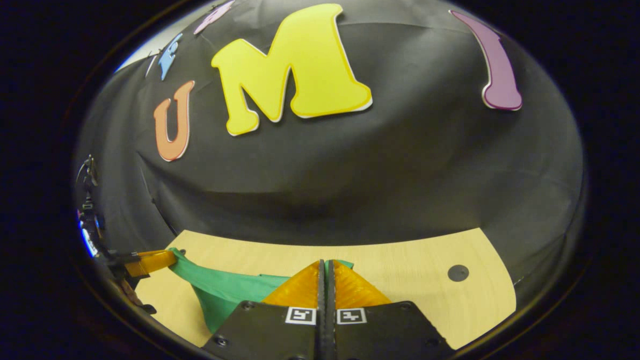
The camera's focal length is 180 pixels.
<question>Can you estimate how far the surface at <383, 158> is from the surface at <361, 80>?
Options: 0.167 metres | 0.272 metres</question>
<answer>0.167 metres</answer>
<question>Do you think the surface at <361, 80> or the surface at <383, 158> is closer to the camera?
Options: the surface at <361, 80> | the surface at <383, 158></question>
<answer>the surface at <361, 80></answer>
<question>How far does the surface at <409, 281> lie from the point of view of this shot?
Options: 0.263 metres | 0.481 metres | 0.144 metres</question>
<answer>0.263 metres</answer>
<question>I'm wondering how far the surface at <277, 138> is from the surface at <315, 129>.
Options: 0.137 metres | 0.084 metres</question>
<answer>0.084 metres</answer>
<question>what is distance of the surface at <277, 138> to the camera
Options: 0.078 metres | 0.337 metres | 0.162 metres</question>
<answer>0.337 metres</answer>
